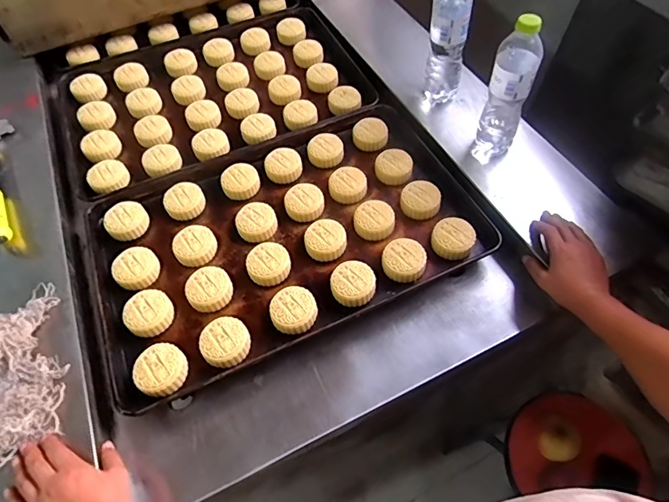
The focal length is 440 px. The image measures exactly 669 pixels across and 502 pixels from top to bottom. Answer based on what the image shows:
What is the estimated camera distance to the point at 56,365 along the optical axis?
1.983 ft

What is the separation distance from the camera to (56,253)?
72.5cm

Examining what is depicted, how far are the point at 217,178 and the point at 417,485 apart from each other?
108.4 centimetres

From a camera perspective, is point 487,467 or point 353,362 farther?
point 487,467

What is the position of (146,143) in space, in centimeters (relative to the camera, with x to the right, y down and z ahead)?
(-36.9, -21.3, 87.9)

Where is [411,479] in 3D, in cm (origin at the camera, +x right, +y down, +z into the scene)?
(23.3, 69.2, 131.8)

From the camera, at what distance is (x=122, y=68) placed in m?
0.967

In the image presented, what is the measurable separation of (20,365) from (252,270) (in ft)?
1.031

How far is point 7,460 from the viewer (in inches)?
21.19

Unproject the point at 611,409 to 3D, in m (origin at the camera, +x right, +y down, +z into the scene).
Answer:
(0.601, 0.343, 0.925)

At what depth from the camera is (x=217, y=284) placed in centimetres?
66.6

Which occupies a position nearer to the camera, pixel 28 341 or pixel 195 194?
pixel 28 341

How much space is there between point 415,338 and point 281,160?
0.396 m

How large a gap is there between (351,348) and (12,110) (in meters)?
0.857

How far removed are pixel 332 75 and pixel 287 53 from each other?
0.492 feet

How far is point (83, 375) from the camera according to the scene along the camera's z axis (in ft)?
1.980

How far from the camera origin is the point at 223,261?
72.0 centimetres

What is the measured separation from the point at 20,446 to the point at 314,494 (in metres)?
0.909

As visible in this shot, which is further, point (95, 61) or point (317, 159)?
point (95, 61)

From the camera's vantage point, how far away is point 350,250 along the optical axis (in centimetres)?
72.2

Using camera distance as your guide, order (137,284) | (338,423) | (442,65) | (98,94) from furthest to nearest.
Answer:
(98,94) → (442,65) → (137,284) → (338,423)

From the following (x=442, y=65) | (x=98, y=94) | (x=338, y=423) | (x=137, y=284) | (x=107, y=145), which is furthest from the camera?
(x=98, y=94)

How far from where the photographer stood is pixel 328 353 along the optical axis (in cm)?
64.0
